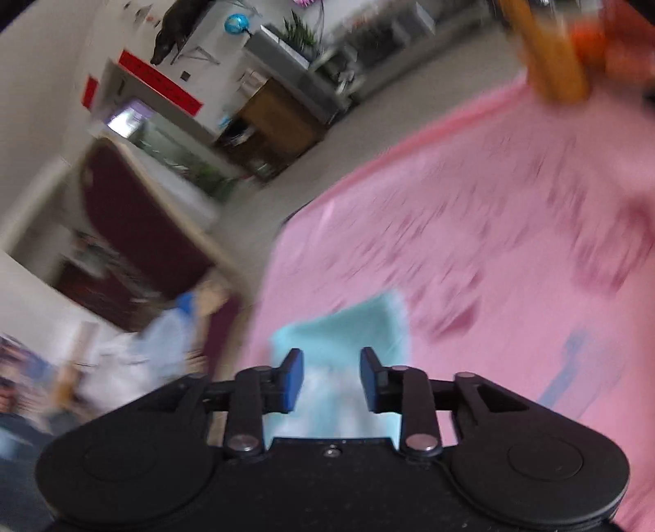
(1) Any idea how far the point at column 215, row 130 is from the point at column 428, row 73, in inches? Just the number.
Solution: 72.8
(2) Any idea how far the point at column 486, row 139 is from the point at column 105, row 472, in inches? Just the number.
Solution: 17.2
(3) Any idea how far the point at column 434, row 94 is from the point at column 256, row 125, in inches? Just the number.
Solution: 51.1
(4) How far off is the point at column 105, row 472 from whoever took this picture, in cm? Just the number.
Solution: 3.7
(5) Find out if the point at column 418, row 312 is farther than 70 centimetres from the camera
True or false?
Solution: false
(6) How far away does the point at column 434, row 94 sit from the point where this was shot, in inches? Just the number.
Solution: 51.8
